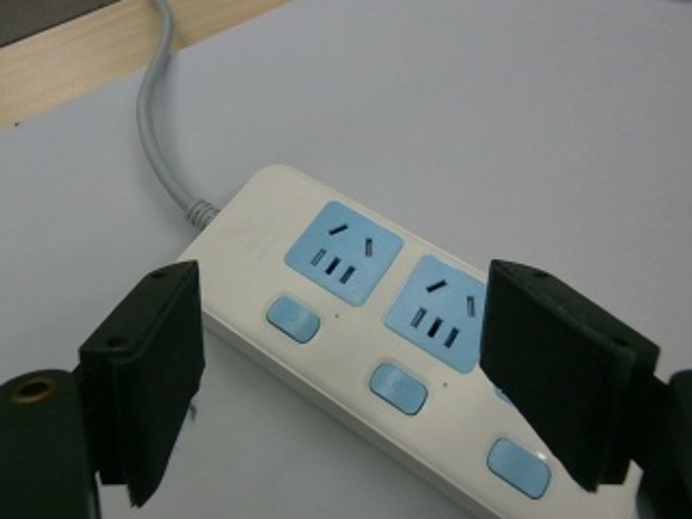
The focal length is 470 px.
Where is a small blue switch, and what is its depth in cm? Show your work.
Position in the image: (290, 316)
Endpoints: (274, 305), (315, 333)
Size in the image = sqrt((315 - 274)^2 + (333 - 305)^2) = 50 px
Physical size: about 1.8 cm
Distance = focal length * physical size / size in the image = 470 * 1.8 / 50 = 16.9 cm
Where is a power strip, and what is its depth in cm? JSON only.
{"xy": [340, 301], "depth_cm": 16.8}
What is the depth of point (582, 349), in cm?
7.4
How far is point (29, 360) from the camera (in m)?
0.189
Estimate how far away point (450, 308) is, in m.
0.165
